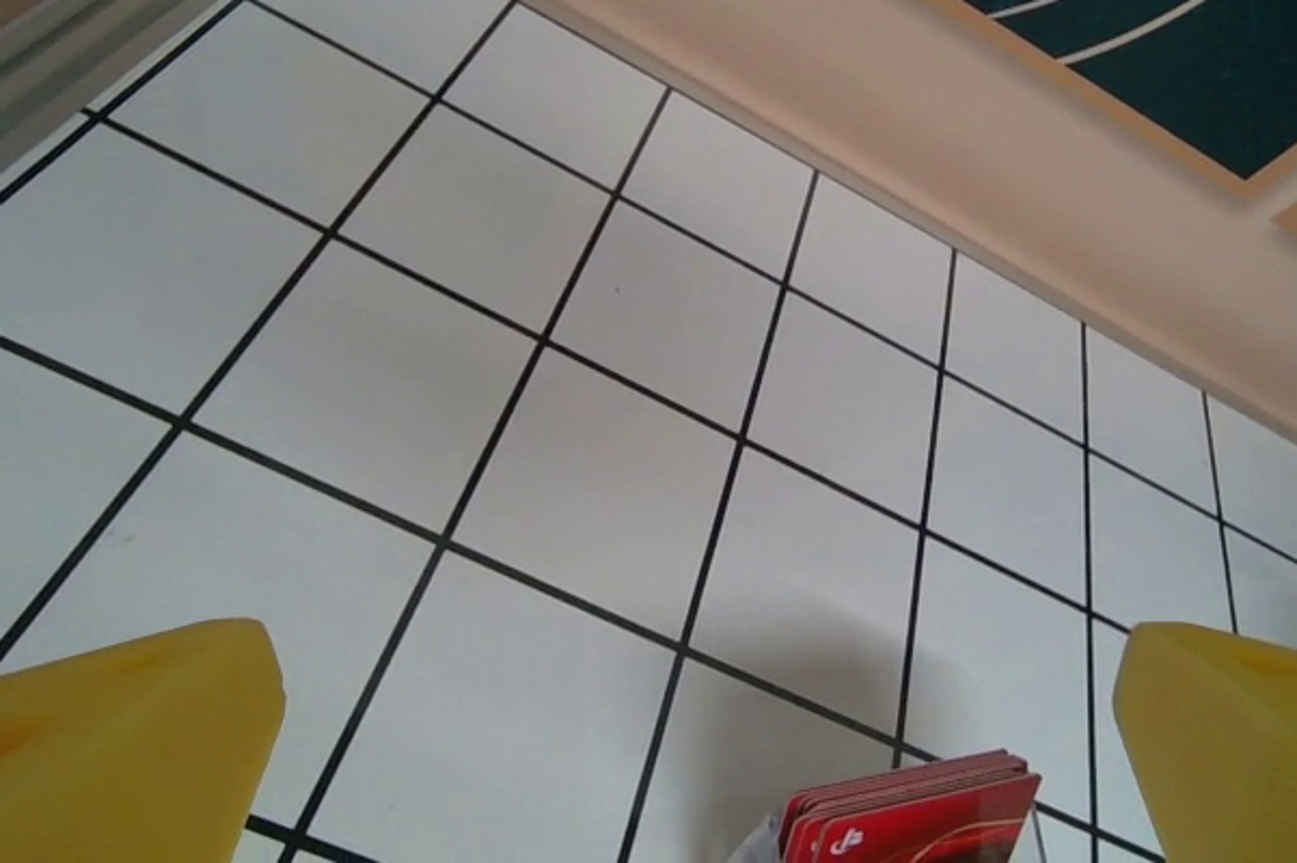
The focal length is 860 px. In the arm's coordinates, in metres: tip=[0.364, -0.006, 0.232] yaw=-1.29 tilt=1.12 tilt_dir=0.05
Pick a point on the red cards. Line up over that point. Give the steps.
Red cards: at (918, 816)
Going straight down, the gripper lands at: (390, 835)
Error right in the image: about 0.142 m
Error up in the image: about 0.005 m
Image right, in the arm's axes = (cos(yaw), sin(yaw)) = (cos(-1.29), sin(-1.29)) = (0.277, -0.961)
Image up, in the arm's axes = (-sin(yaw), cos(yaw)) = (0.961, 0.277)
Move = error right * image right + error up * image up = 0.142 * (0.277, -0.961) + 0.005 * (0.961, 0.277) = (0.044, -0.135) m
New position = tip + move = (0.364, -0.006) + (0.044, -0.135) = (0.408, -0.141) m
Length of the move = sqrt(0.044^2 + (-0.135)^2) = 0.142 m
Lined up already (within 0.02 m)? 0.142 >= 0.02, so no
